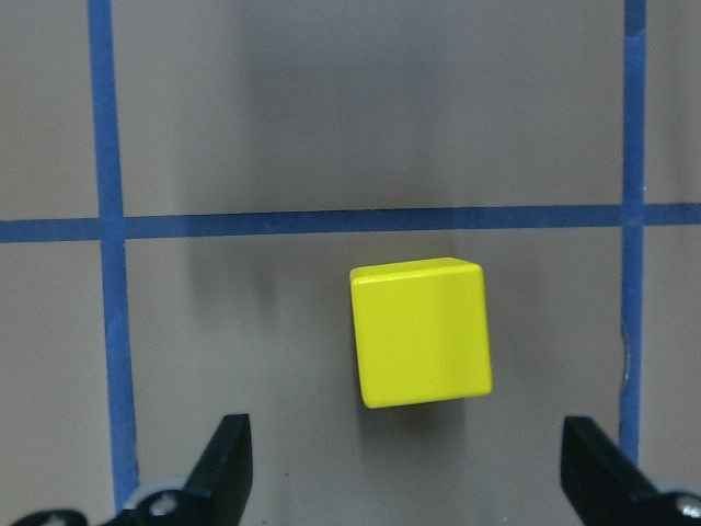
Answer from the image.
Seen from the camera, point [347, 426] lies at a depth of twenty-five centimetres.
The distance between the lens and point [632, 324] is twenty-four centimetres.
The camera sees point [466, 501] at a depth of twenty-five centimetres.
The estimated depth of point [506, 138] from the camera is twenty-three centimetres.
